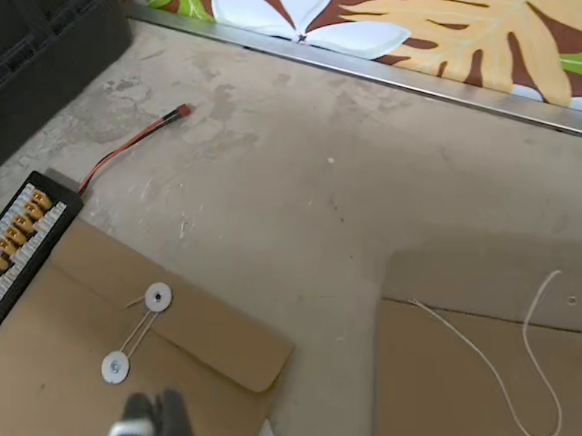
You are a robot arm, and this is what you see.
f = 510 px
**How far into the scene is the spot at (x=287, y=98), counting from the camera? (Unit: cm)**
54.2 cm

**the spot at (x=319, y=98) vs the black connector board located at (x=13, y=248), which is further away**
The spot at (x=319, y=98)

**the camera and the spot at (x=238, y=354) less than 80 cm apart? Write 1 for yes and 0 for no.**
1

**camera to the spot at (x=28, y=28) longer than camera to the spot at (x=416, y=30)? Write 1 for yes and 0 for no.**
0

